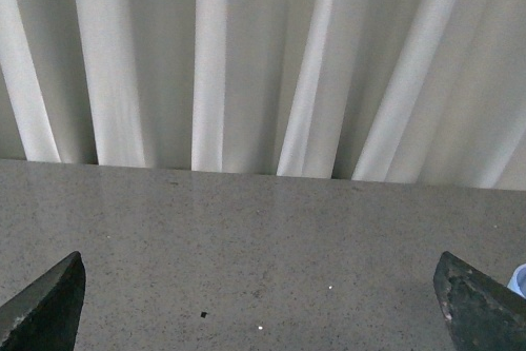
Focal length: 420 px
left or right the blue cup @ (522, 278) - Right
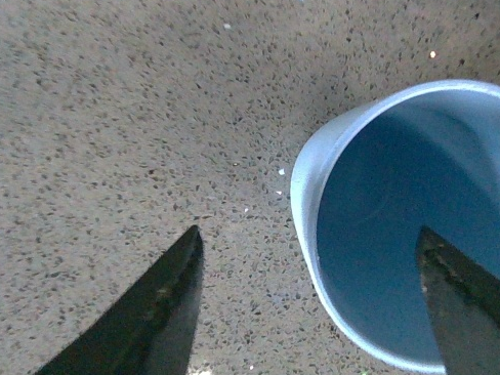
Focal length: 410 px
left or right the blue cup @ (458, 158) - Right
